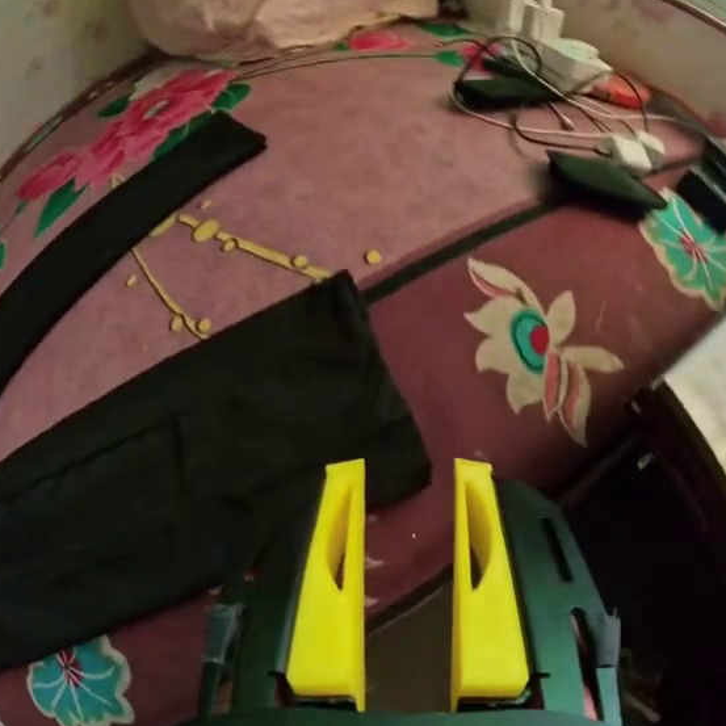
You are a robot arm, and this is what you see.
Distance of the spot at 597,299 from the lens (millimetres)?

314

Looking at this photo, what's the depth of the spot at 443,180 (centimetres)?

40

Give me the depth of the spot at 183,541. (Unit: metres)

0.26

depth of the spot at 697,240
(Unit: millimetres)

346

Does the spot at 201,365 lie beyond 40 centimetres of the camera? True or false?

False

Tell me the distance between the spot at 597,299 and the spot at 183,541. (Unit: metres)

0.43

